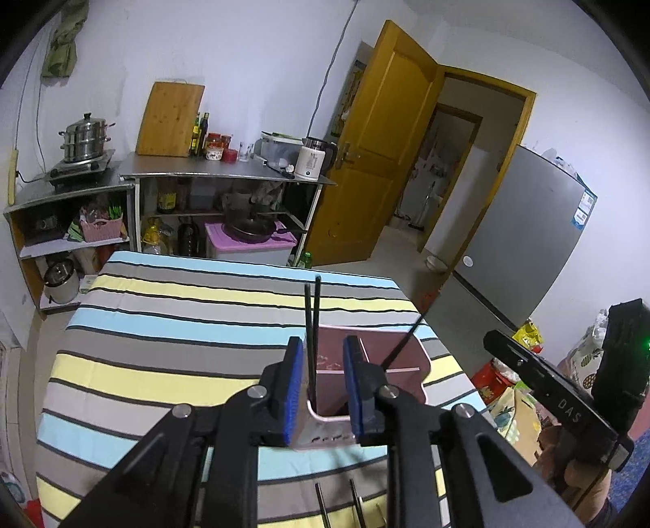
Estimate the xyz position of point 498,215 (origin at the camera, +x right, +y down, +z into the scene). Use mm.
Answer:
(841, -302, 947)

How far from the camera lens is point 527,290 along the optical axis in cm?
87.4

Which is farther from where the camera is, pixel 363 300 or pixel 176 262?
pixel 363 300

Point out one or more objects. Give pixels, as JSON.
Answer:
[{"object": "pink holder", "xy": [401, 384]}]

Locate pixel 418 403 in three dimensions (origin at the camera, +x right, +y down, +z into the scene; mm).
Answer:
(32, 41, 71)

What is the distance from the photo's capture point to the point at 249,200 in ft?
4.937

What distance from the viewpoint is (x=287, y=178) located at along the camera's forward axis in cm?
121.4

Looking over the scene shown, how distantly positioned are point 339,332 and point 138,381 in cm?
27.6

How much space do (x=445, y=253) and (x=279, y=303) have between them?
288.0 centimetres

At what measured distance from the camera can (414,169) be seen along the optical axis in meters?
3.329

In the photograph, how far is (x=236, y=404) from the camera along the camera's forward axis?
7.1 cm

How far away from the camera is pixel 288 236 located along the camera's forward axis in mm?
1564

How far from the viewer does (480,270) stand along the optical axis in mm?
1060

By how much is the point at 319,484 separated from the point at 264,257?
1.319m

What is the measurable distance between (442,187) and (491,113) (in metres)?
1.731

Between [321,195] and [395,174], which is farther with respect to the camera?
[395,174]

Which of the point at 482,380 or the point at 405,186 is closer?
the point at 482,380

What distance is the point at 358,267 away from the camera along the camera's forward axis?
2205 millimetres
